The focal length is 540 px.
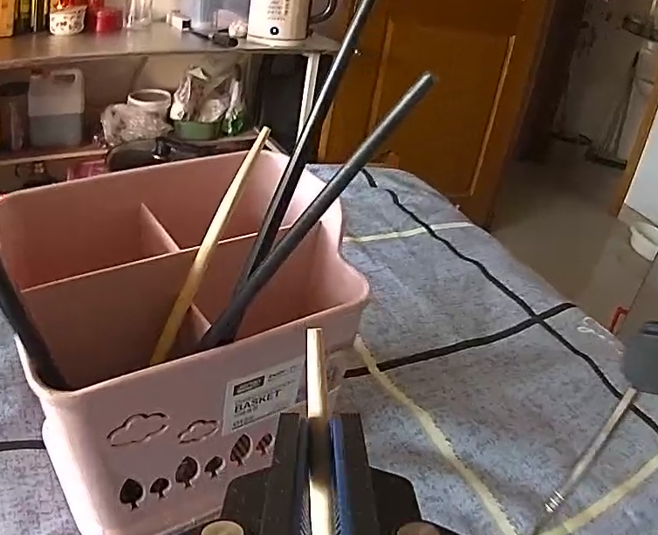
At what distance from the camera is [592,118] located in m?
3.40

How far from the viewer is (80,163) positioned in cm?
137.1

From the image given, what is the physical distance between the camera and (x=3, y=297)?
0.15 meters

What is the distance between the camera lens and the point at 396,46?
1.44m

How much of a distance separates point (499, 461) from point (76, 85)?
1.40 meters

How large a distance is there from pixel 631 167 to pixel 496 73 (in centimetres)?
145.0

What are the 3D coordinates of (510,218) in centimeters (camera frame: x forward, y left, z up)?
(236.8, -83.1, 22.9)

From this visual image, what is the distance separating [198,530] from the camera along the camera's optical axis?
77 mm

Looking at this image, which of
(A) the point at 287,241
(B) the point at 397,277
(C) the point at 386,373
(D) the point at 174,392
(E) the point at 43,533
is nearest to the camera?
(A) the point at 287,241

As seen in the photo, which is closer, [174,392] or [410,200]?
[174,392]

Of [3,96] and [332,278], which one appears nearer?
[332,278]

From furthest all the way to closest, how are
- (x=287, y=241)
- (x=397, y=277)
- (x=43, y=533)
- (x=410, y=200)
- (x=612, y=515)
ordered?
(x=410, y=200)
(x=397, y=277)
(x=612, y=515)
(x=43, y=533)
(x=287, y=241)

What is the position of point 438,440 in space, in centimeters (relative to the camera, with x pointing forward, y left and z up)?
(30.2, -6.5, -10.2)

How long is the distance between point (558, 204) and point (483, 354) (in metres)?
2.56

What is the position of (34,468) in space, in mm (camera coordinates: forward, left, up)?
(239, 156, -105)

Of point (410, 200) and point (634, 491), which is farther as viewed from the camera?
point (410, 200)

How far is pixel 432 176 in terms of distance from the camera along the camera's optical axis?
1802 millimetres

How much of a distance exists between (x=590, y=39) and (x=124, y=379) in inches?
145.63

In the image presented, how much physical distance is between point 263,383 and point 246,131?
4.820 feet

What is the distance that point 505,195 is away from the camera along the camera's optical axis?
257.1cm

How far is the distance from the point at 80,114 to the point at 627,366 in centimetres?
147.9

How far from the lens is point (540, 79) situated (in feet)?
9.44

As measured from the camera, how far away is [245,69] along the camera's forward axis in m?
1.53
